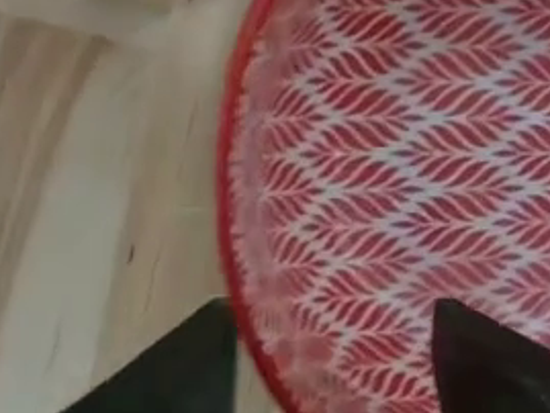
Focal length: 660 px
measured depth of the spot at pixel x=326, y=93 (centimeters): 12.5
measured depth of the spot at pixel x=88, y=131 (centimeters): 14.6
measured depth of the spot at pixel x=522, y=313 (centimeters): 14.8
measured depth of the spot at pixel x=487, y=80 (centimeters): 13.1
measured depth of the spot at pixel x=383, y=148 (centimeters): 13.7
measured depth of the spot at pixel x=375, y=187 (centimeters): 14.1
